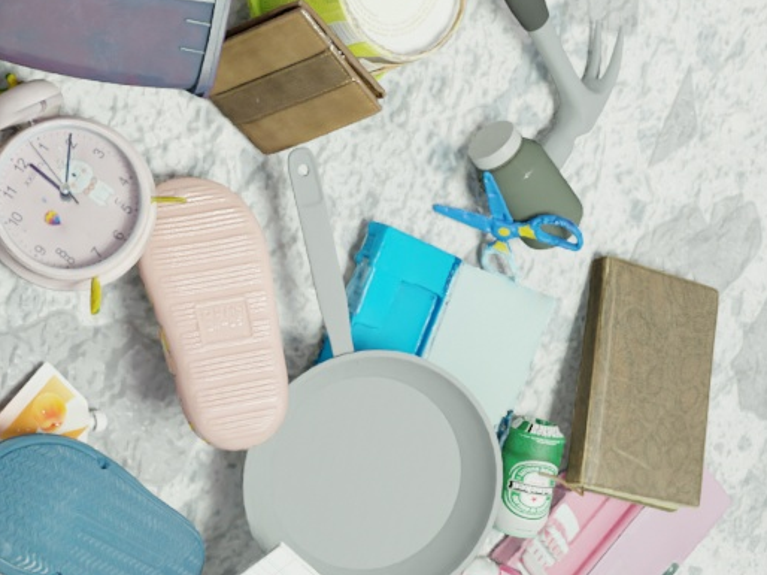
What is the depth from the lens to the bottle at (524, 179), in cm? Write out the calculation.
Edges: (495, 120), (577, 225)
Actual size parallel to the image plane ≈ 11.0 cm
Size in the image = √((577 − 495)² + (225 − 120)²) = 133 px
Focal length ≈ 1370 px
Depth = focal length × actual size / size in the image = 1370 × 11.0 / 133 = 113.3 cm
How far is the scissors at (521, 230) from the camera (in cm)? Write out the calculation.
Edges: (433, 207), (584, 241)
Actual size parallel to the image plane ≈ 12.7 cm
Size in the image = √((584 − 433)² + (241 − 207)²) = 155 px
Depth = focal length × actual size / size in the image = 1370 × 12.7 / 155 = 112.3 cm
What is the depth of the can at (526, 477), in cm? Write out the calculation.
Edges: (537, 418), (518, 538)
Actual size parallel to the image plane ≈ 10.7 cm
Size in the image = √((537 − 518)² + (538 − 418)²) = 121 px
Depth = focal length × actual size / size in the image = 1370 × 10.7 / 121 = 121.1 cm
